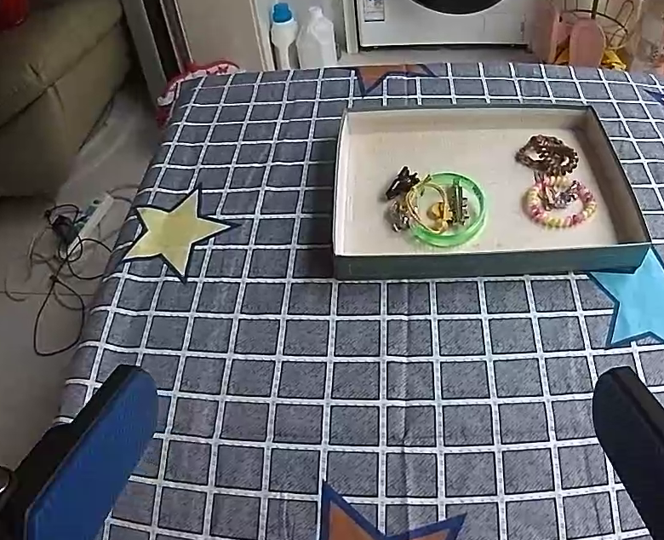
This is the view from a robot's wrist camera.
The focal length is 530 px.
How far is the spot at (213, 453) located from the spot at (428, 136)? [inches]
15.6

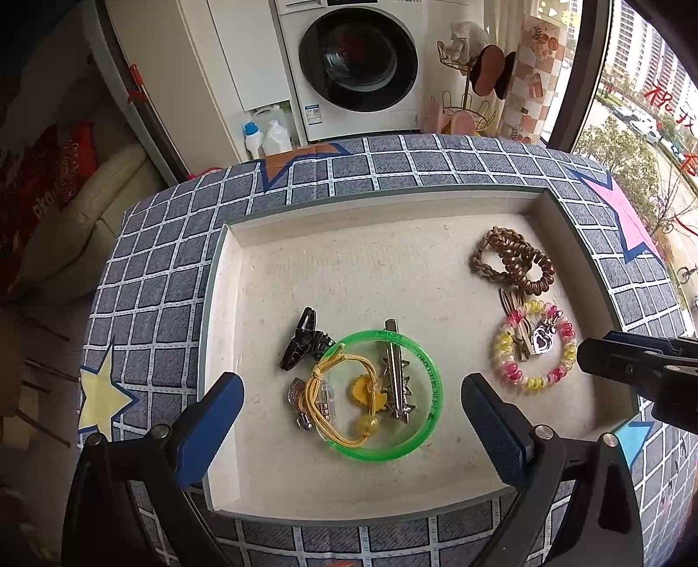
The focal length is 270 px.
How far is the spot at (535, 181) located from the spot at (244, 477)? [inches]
15.3

